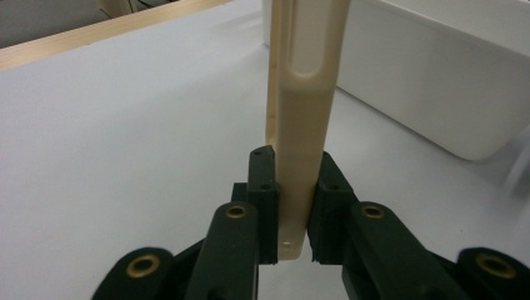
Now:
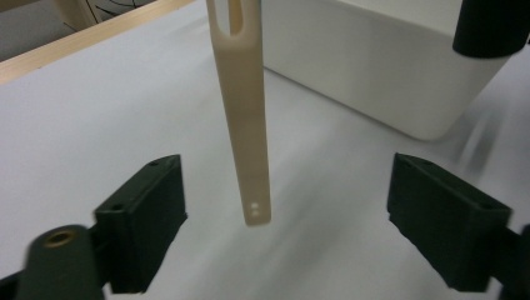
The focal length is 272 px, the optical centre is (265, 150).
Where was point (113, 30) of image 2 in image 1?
[159, 17]
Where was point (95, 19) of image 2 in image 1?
[131, 8]
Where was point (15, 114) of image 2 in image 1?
[65, 85]
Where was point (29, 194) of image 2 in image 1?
[73, 161]
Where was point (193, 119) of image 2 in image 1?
[234, 110]
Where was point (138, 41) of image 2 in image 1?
[184, 30]
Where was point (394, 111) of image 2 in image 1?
[440, 127]
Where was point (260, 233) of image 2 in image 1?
hidden
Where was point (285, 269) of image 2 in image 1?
[321, 269]
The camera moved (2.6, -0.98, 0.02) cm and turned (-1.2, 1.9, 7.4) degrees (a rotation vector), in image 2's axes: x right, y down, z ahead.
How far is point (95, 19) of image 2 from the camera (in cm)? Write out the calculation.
In image 1: (131, 8)
Lens distortion: small
Without the rotation = (131, 8) rotated by (1.2, -1.9, -7.4) degrees = (100, 18)
Parallax in x = 100 - 95 = 5 px, too small to triangulate
Depth by eye ≈ 147.5 cm
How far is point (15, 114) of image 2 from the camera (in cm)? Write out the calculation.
In image 1: (65, 85)
Lens distortion: small
Without the rotation = (65, 85) rotated by (1.2, -1.9, -7.4) degrees = (42, 105)
Parallax in x = 42 - 15 = 27 px
Pixels from centre = 42 - 265 = -223 px
Depth = (focal length × move right - pixels from centre × move ahead) / parallax = (272 × 2.6 - (-223) × 0.02) / 27 = (707.2 - (-4.46)) / 27 = 711.66 / 27 = 26.4 cm
